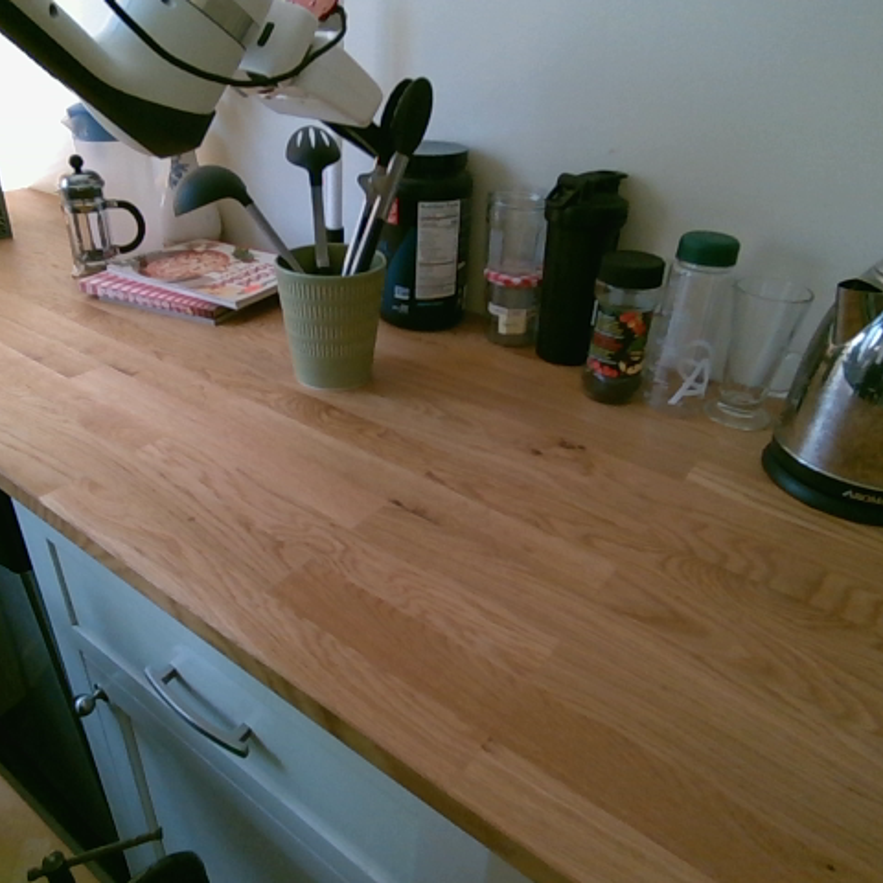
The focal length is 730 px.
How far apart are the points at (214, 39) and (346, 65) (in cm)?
13.7
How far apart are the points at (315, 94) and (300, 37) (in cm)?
4.5
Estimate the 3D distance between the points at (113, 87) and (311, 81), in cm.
18.1
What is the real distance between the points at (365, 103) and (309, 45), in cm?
6.7
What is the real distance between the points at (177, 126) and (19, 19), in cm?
12.9
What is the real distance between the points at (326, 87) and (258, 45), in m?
0.07
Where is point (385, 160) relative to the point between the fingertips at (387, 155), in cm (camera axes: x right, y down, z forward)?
-0.2, 1.0, -1.1
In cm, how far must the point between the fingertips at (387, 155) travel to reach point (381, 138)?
2.9
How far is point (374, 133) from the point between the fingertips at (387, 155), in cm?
4.1
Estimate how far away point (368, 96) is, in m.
0.65
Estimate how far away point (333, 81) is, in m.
0.63
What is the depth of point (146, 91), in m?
0.53
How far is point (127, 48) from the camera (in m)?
0.53
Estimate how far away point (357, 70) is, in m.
0.64
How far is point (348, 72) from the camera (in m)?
0.63
